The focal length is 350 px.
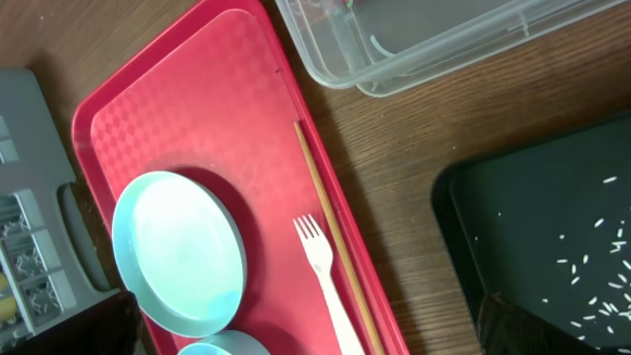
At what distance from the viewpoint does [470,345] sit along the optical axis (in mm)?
281

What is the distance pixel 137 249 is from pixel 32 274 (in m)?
0.115

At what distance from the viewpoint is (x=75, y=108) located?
432 mm

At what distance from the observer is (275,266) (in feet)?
1.123

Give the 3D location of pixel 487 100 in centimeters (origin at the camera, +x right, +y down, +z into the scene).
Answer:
(12.1, -5.4, 25.1)

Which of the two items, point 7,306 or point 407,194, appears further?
point 7,306

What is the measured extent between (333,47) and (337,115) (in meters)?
0.064

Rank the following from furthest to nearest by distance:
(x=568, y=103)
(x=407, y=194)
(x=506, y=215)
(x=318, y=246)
1. (x=318, y=246)
2. (x=407, y=194)
3. (x=506, y=215)
4. (x=568, y=103)

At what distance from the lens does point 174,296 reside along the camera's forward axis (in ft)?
1.313

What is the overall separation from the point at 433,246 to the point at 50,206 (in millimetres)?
442

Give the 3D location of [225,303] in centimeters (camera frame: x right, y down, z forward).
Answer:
(-9.5, 13.2, 36.5)

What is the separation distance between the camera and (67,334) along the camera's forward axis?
0.067 meters

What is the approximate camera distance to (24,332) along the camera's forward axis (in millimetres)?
459

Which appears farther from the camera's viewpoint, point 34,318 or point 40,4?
point 40,4

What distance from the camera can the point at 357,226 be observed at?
1.000 feet

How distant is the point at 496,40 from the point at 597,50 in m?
0.058

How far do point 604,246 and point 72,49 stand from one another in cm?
55.7

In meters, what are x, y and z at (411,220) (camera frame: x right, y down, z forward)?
(0.077, 0.035, 0.285)

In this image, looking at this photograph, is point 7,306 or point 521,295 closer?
point 521,295

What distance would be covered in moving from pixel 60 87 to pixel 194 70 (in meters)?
0.225

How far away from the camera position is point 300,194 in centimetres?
31.9

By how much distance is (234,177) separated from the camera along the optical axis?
0.346m

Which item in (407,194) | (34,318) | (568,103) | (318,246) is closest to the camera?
(568,103)
